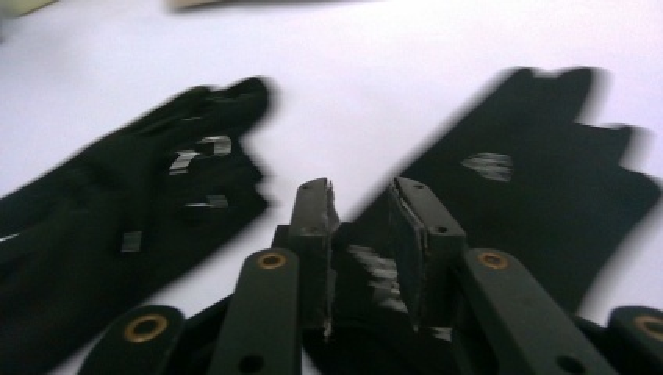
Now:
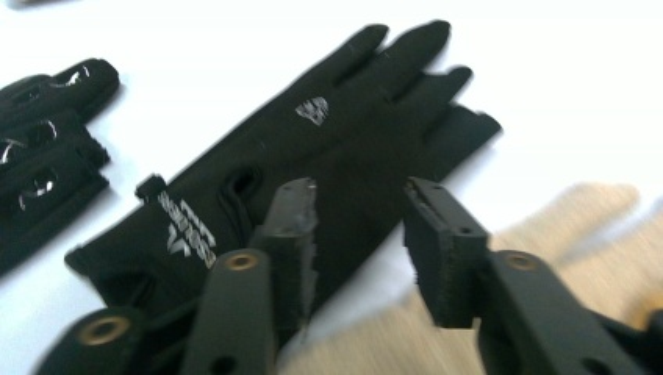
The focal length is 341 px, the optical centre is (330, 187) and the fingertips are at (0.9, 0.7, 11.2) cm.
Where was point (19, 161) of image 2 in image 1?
[197, 173]
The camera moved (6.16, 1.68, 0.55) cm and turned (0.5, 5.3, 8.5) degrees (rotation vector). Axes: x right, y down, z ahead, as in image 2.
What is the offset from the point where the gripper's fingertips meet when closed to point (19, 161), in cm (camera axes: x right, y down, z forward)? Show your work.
Same point in image 1: (197, 173)
Lens distortion: small
With the camera's turn undone = (197, 173) rotated by (-0.5, -5.3, -8.5) degrees = (159, 198)
Shift in x = 159 - 19 = 140 px
Pixels from centre = 159 - 330 = -171 px
Depth = (focal length · move right - pixels from centre · move ahead) / shift = (341 · 6.16 - (-171) · 0.55) / 140 = (2100.56 - (-94.05)) / 140 = 2194.61 / 140 = 15.7 cm
Right of the camera ≈ -14.5 cm
Down from the camera ≈ -1.2 cm
Offset = (right, down, depth) - fingertips = (-14.5, -1.2, 15.7) - (0.9, 0.7, 11.2) = (-15.4, -1.9, 4.5) cm
Between the fingers? no
